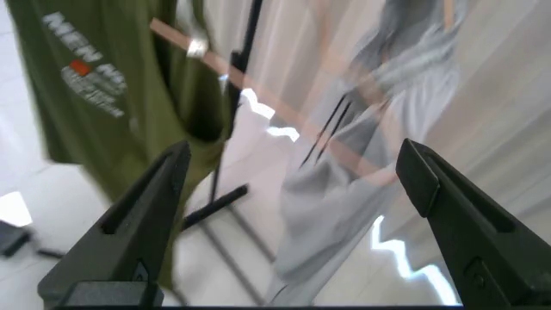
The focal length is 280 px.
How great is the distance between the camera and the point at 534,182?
2.791 ft

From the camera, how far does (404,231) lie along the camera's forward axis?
4.203 feet

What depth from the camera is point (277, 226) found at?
4.049 feet

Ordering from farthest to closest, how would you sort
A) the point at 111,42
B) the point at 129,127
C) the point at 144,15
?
the point at 129,127, the point at 111,42, the point at 144,15

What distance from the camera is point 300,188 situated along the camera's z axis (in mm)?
553

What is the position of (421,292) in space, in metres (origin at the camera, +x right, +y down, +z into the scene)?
(0.653, 0.609, 1.215)

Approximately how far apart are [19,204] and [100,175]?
92.5cm

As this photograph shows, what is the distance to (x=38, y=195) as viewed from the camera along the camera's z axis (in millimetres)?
1044

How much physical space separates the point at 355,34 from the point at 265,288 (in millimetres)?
1040

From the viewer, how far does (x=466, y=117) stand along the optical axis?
92.2cm

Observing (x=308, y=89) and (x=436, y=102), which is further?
(x=308, y=89)

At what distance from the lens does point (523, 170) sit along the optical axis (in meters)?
0.859

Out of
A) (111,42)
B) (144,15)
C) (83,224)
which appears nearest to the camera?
(144,15)

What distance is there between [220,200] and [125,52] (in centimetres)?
97.8

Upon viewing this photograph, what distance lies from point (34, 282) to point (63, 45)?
3.110 ft

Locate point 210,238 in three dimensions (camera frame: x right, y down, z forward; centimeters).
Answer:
(-25.5, 33.6, 111.7)

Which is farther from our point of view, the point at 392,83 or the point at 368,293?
the point at 368,293

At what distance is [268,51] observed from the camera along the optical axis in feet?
4.808

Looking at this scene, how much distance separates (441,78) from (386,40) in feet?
0.638

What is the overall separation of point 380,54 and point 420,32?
0.064 m

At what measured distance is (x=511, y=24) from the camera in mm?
759

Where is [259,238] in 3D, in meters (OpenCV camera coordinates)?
(-0.060, 0.355, 1.173)

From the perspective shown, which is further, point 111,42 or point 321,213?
point 321,213
